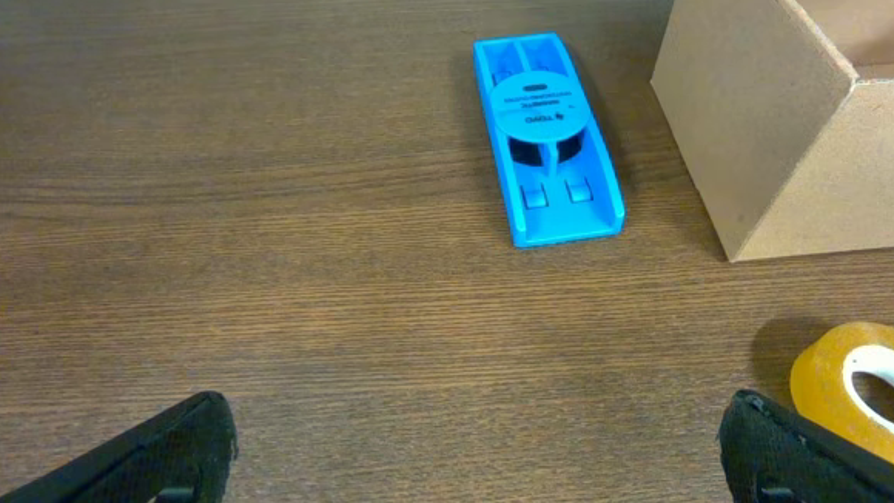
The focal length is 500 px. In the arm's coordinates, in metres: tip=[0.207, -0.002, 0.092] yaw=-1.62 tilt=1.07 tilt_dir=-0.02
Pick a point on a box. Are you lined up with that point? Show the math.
Box: pixel (816, 77)
Spot straight below the gripper: (491, 497)
Offset right in the picture ~ 0.111 m
Offset up in the picture ~ 0.113 m
Picture right, in the arm's axes = (cos(yaw), sin(yaw)) = (cos(-1.62), sin(-1.62)) = (-0.049, -0.999)
Picture up, in the arm's axes = (-sin(yaw), cos(yaw)) = (0.999, -0.049)
Move = offset right * picture right + offset up * picture up = 0.111 * (-0.049, -0.999) + 0.113 * (0.999, -0.049) = (0.107, -0.116) m
Target = tip + move = (0.207, -0.002) + (0.107, -0.116) = (0.314, -0.118) m
Length of the move = sqrt(0.107**2 + (-0.116)**2) = 0.158 m
Lined up (within 0.02 m)? 0.158 >= 0.02, so no
